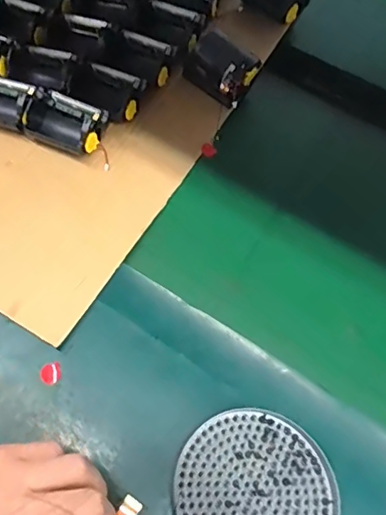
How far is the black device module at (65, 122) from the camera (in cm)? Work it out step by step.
Edges: (27, 109), (100, 138)
Actual size ≈ 7.9 cm
Size in pixels = √((100 - 27)² + (138 - 109)²) = 79 px
Focal length ≈ 480 px
Distance = focal length × actual size / size in pixels = 480 × 7.9 / 79 = 48.0 cm
